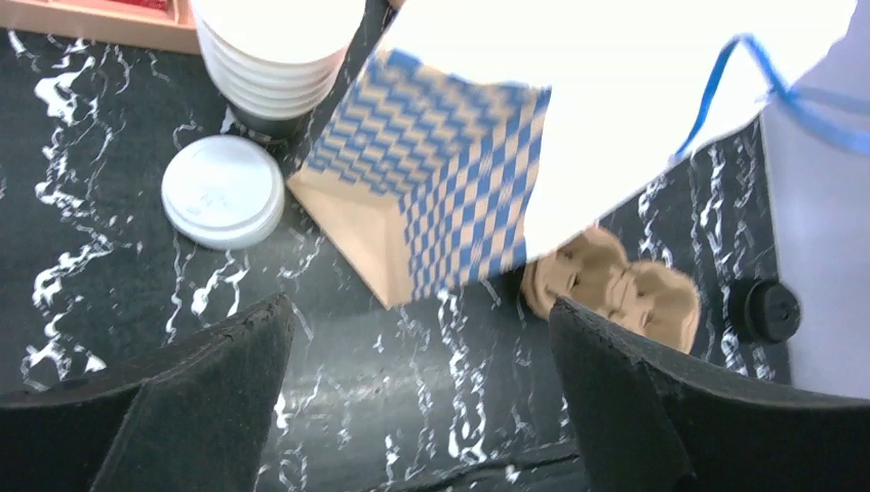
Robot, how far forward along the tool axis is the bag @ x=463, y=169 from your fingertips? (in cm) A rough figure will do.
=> 11cm
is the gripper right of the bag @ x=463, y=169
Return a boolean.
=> false
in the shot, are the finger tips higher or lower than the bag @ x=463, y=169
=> lower
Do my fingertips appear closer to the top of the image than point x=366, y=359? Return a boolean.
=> true
